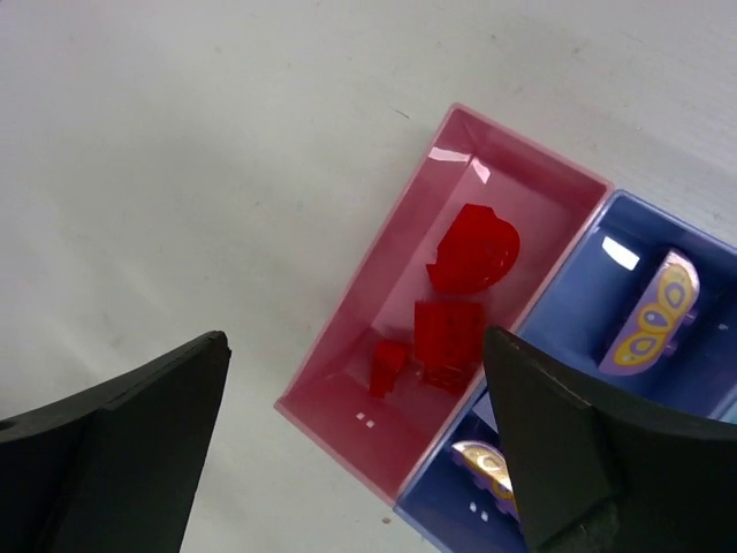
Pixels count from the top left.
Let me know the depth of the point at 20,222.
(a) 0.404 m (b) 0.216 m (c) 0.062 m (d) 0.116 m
a

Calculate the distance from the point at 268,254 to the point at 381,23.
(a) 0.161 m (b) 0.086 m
a

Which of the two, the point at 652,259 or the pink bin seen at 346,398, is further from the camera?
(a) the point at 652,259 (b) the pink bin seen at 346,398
b

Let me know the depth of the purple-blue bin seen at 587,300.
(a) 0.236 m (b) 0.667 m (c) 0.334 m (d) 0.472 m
a

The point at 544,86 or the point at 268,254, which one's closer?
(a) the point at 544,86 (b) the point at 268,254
a

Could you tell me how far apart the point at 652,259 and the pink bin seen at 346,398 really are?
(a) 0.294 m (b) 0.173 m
b

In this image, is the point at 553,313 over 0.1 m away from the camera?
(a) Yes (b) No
a

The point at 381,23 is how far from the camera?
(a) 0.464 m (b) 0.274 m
b

